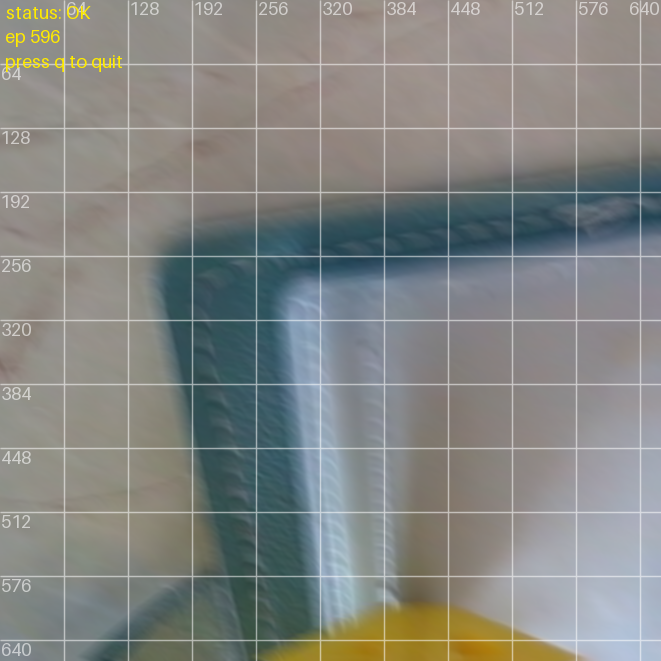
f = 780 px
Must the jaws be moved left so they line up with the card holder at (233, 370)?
Yes.
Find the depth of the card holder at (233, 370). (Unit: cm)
About 7.6 centimetres.
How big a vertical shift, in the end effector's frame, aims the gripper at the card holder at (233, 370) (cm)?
Up by 3.8 centimetres.
